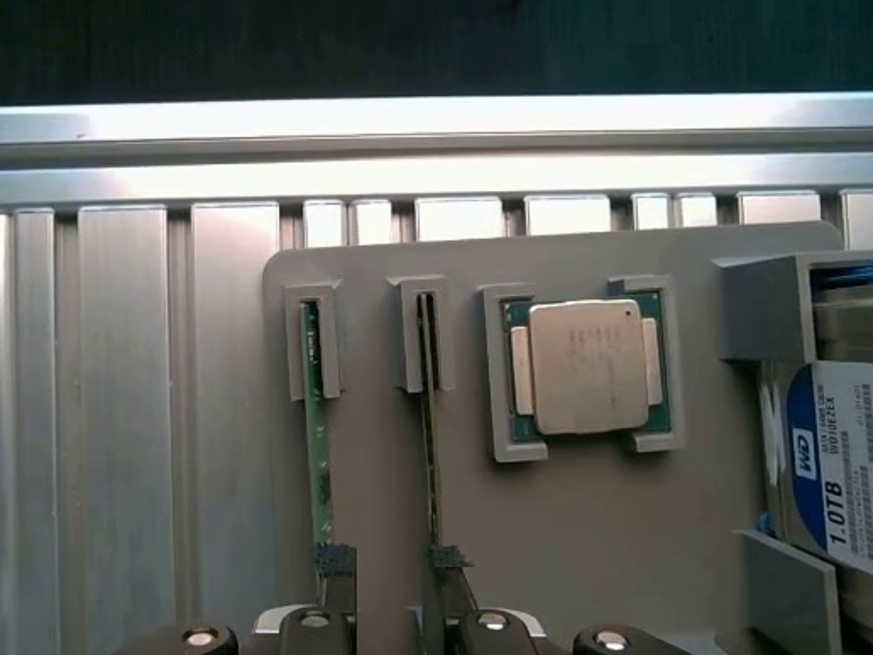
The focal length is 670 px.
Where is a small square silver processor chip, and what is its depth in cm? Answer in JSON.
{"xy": [587, 349], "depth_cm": 21.7}
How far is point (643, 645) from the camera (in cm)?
10.0
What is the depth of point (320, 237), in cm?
23.7
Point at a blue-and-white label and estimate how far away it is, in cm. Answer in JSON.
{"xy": [843, 405], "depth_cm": 18.9}
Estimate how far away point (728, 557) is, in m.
0.230
